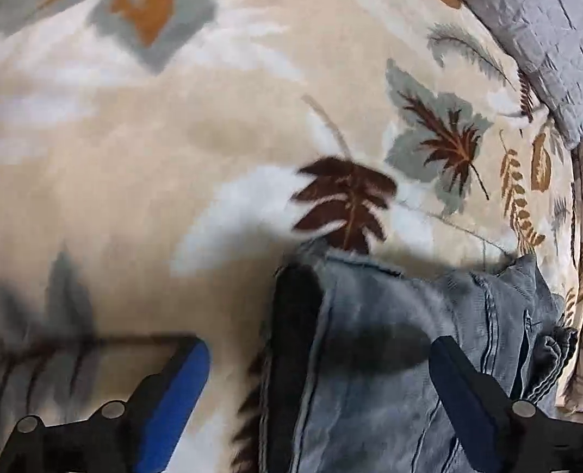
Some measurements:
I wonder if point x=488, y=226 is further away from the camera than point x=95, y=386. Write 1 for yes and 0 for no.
1
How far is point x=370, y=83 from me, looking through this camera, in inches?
7.5 inches
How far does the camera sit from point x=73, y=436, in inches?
2.3 inches
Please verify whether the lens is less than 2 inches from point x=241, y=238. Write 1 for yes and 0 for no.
0
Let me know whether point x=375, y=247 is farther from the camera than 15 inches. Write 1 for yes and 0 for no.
0
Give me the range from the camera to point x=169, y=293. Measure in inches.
4.3 inches
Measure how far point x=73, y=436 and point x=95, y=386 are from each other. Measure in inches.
1.3 inches
